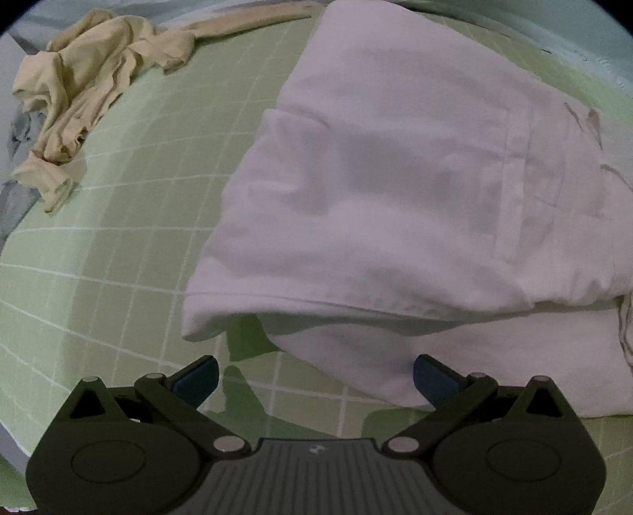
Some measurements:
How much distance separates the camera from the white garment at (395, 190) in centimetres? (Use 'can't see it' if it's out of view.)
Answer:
14.3 cm
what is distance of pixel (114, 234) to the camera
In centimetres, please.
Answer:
19.9 cm
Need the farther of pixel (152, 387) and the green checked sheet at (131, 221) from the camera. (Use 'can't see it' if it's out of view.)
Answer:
the green checked sheet at (131, 221)
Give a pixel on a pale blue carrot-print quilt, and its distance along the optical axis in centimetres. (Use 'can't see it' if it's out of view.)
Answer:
can't see it
